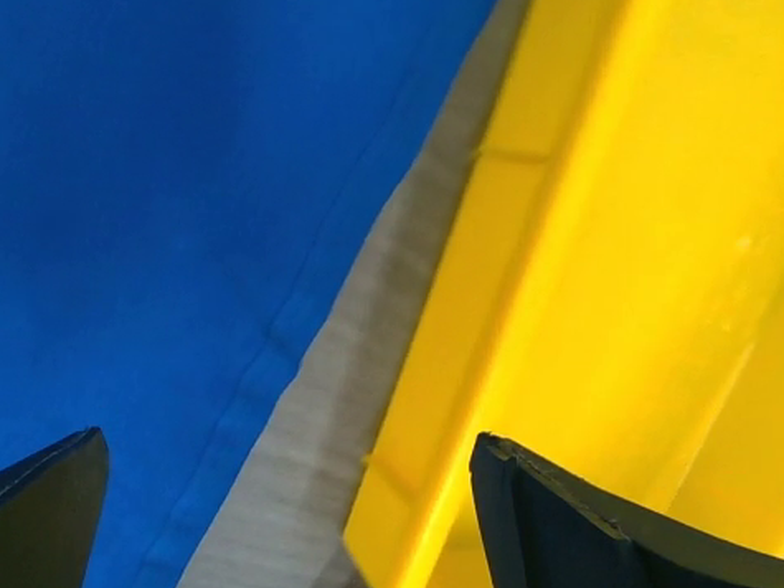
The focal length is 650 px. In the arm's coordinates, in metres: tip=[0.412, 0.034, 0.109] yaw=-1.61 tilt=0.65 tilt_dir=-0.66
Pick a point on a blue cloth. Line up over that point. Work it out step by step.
Blue cloth: pixel (78, 199)
Going straight down, the gripper lands at: (193, 337)
Error right in the image ≈ -0.033 m
Error up in the image ≈ 0.048 m
Image right, in the arm's axes = (cos(yaw), sin(yaw)) = (cos(-1.61), sin(-1.61)) = (-0.039, -0.999)
Image up, in the arm's axes = (-sin(yaw), cos(yaw)) = (0.999, -0.039)
Move = error right * image right + error up * image up = -0.033 * (-0.039, -0.999) + 0.048 * (0.999, -0.039) = (0.049, 0.031) m
New position = tip + move = (0.412, 0.034) + (0.049, 0.031) = (0.461, 0.065) m
Length of the move = sqrt(0.049^2 + 0.031^2) = 0.058 m
Lined up before moving (within 0.02 m)? 0.058 >= 0.02, so no
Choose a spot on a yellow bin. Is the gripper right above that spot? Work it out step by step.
Yellow bin: pixel (624, 319)
Going straight down, the gripper lands at: (193, 337)
Error right in the image ≈ 0.208 m
Error up in the image ≈ -0.016 m (measured parallel to the ground, though from here the point appears above the landing spot)
Image right, in the arm's axes = (cos(yaw), sin(yaw)) = (cos(-1.61), sin(-1.61)) = (-0.039, -0.999)
Image up, in the arm's axes = (-sin(yaw), cos(yaw)) = (0.999, -0.039)
Move = error right * image right + error up * image up = 0.208 * (-0.039, -0.999) + (-0.016) * (0.999, -0.039) = (-0.024, -0.207) m
New position = tip + move = (0.412, 0.034) + (-0.024, -0.207) = (0.388, -0.173) m
Length of the move = sqrt((-0.024)^2 + (-0.207)^2) = 0.208 m
Lined up (within 0.02 m)? 0.208 >= 0.02, so no
